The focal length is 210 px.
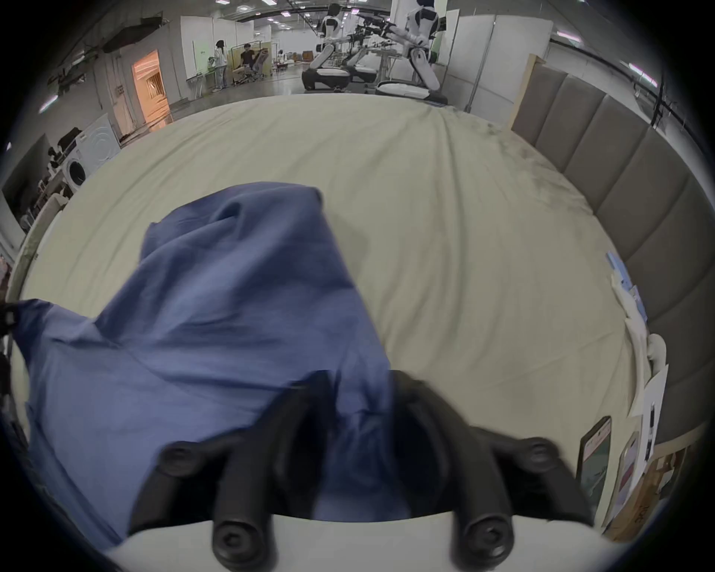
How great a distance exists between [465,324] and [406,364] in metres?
0.05

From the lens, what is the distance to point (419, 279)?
148 mm

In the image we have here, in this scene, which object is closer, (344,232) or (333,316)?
(333,316)

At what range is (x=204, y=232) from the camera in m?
0.13

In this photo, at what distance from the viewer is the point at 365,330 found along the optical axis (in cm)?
11.6

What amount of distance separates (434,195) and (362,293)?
146 millimetres

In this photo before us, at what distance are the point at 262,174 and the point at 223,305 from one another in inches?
6.63

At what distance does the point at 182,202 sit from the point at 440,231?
28.0cm

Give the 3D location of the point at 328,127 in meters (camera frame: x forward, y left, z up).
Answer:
(0.285, 0.048, 0.262)

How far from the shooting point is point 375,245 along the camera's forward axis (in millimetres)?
160

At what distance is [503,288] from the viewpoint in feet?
0.50

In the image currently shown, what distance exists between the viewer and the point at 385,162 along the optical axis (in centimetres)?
23.0

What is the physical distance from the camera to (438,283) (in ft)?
0.49

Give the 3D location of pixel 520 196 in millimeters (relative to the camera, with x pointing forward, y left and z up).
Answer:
(239, -245, 135)

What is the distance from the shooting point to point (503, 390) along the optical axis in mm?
111

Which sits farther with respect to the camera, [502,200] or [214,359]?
[502,200]

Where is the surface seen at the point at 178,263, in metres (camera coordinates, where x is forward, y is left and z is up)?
(0.116, 0.128, 0.016)

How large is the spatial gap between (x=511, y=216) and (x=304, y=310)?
0.838 ft

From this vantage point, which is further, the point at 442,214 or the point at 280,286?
the point at 442,214

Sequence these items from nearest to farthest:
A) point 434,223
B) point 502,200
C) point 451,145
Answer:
point 434,223 → point 502,200 → point 451,145

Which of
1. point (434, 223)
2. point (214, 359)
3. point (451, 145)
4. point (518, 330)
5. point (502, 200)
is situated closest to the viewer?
point (214, 359)

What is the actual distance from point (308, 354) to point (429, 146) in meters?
0.34

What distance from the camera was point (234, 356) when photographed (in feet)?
0.33
